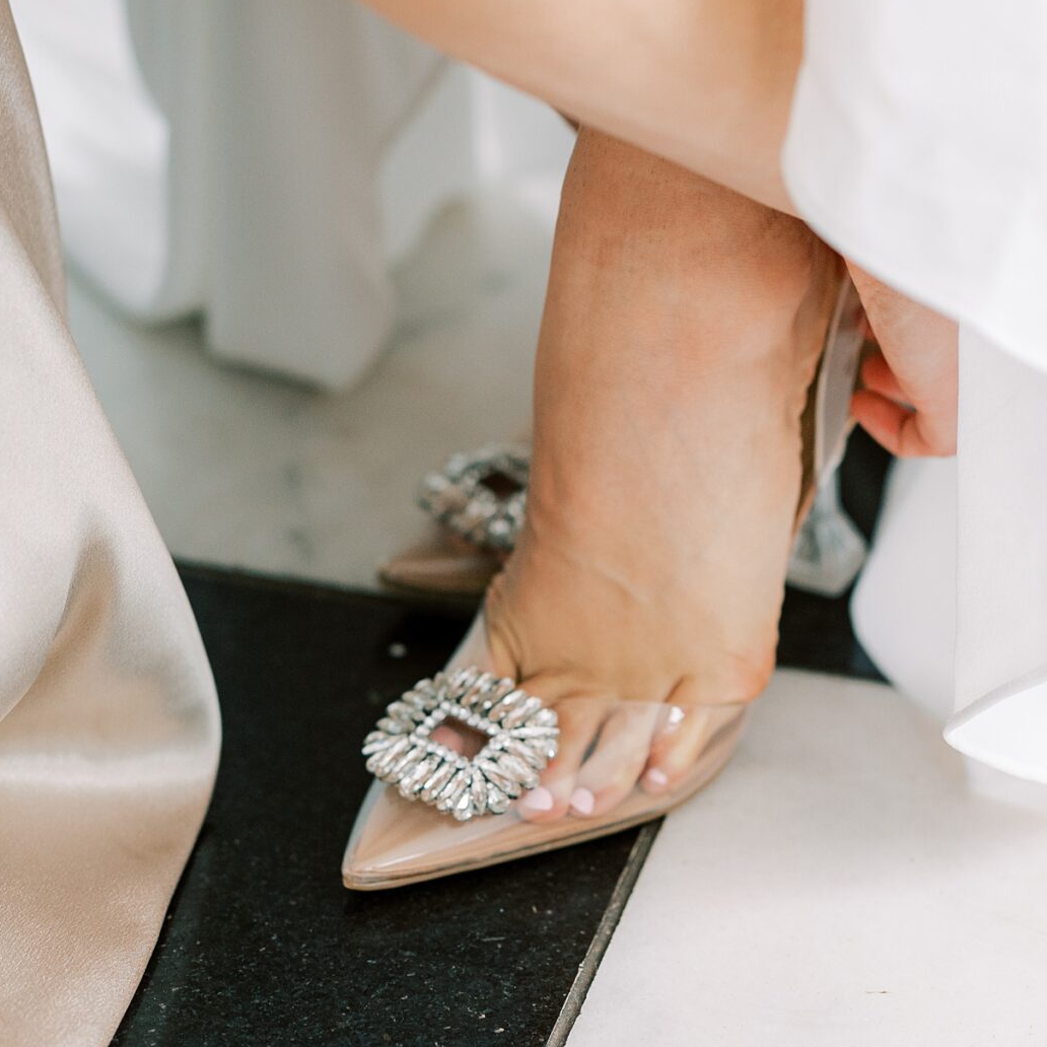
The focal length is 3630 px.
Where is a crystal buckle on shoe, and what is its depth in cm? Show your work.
Location: (450, 765)
Edges: (365, 750), (557, 735)
Size in the image = √((557 - 365)² + (750 - 735)²) = 193 px
Physical size ≈ 5.8 cm
Depth = focal length × physical size / size in the image = 3630 × 5.8 / 193 = 109.1 cm
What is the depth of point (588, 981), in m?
1.06
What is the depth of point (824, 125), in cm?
93.5
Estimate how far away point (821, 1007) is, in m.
1.05
